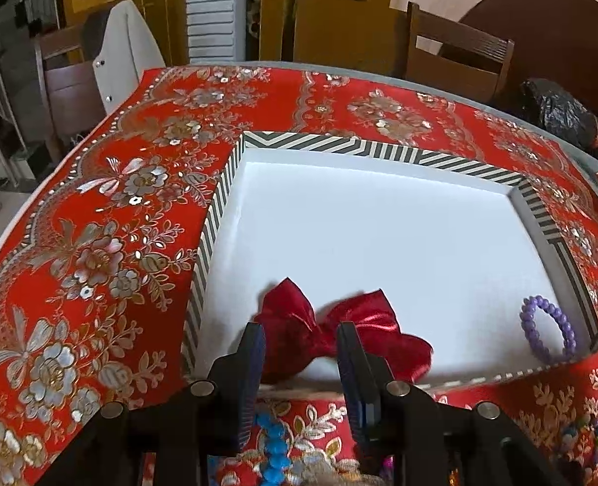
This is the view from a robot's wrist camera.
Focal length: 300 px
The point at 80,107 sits 72 centimeters from the camera.
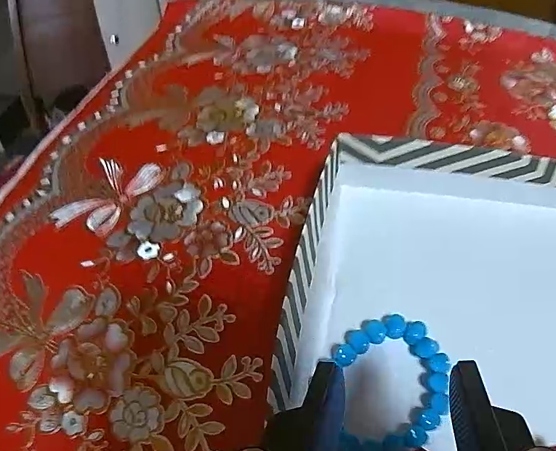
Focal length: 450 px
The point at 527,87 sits 34 centimeters from the camera.
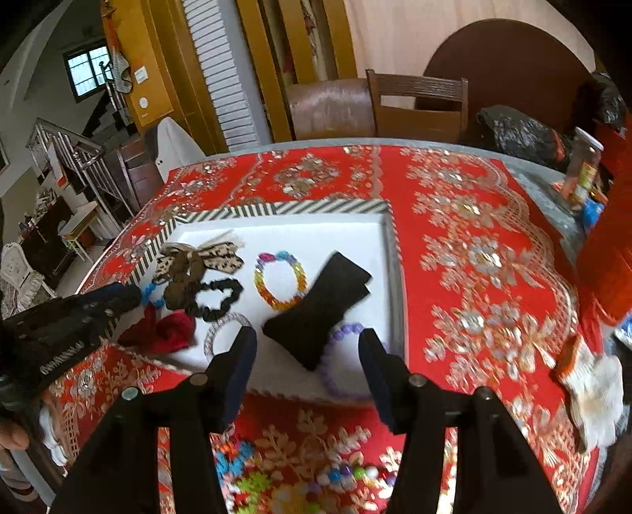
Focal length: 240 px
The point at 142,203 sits 102 centimeters from the camera.
